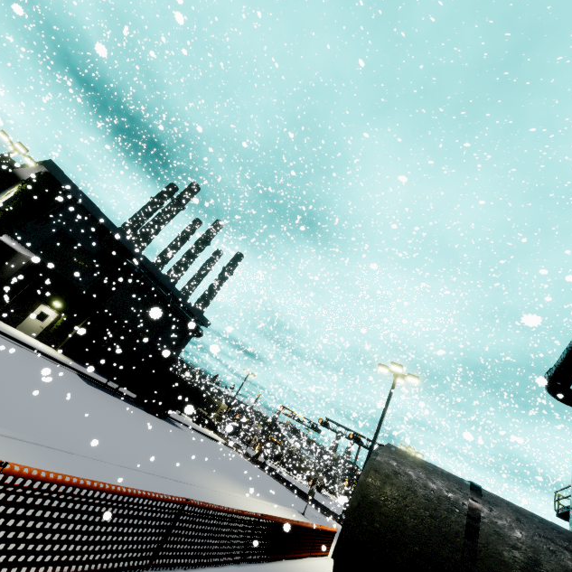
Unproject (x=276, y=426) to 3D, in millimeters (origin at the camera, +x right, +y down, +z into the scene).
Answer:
(-2551, 36299, 74035)

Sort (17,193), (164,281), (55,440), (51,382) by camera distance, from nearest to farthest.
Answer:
(55,440), (51,382), (17,193), (164,281)

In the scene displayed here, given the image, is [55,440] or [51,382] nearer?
[55,440]

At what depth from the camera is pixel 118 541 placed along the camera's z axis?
4.32 metres

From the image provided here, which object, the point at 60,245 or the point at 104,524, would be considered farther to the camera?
the point at 60,245

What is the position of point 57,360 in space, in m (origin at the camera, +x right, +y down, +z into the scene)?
(-16.07, 5.24, 20.32)

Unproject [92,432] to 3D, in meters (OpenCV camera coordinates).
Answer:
(-7.36, 5.59, 10.99)

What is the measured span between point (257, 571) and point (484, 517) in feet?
22.6

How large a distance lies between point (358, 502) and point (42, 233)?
27.8 meters

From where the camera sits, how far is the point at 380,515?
3466 millimetres

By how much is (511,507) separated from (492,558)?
0.82 m

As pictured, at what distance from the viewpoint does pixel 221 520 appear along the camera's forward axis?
20.8ft

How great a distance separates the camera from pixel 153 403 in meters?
24.6

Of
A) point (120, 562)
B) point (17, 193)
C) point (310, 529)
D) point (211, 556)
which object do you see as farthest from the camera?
point (17, 193)

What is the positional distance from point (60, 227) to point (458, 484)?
94.6ft

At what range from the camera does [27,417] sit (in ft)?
28.4

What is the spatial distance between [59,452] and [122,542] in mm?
4057

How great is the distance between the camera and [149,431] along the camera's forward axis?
17491mm

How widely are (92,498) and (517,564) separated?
5015 millimetres

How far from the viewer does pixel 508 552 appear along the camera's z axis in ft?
9.83

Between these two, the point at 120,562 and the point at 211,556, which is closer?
the point at 120,562

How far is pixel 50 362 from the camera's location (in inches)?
756

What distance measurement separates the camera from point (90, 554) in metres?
3.99
